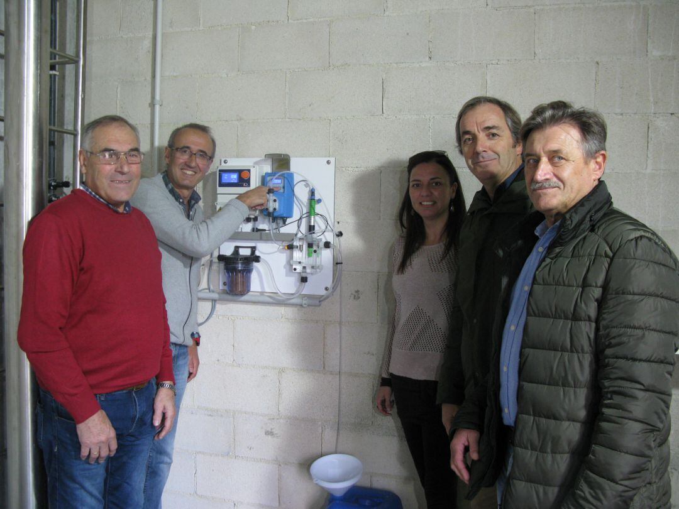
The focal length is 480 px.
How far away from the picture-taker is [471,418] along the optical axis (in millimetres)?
1346

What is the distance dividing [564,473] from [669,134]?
1.44 metres

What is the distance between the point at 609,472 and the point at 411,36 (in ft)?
5.73

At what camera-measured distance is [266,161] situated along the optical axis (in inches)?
85.4

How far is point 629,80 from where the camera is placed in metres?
1.84

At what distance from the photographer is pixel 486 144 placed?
1.51 metres

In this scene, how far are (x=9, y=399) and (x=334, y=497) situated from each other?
1295 millimetres

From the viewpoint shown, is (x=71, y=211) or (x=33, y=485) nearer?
(x=71, y=211)

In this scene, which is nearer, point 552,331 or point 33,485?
point 552,331

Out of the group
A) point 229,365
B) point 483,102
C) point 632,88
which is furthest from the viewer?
point 229,365

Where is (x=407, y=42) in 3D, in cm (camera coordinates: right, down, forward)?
(29, -90, 203)

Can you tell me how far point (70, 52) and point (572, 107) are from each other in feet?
7.47

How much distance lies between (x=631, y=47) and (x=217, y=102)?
1747 millimetres

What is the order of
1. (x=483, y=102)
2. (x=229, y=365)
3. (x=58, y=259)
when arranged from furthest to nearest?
(x=229, y=365) > (x=483, y=102) > (x=58, y=259)

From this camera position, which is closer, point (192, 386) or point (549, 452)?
point (549, 452)

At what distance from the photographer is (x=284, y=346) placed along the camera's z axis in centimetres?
220

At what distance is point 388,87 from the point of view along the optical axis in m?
2.05

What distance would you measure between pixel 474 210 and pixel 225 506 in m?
1.83

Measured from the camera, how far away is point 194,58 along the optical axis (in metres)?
2.27

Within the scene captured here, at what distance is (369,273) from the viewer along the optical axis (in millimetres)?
2111

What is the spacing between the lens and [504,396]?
118 centimetres

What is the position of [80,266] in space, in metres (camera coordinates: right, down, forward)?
(-0.74, 0.03, 1.37)

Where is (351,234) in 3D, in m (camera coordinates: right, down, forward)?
(0.05, -0.09, 2.13)
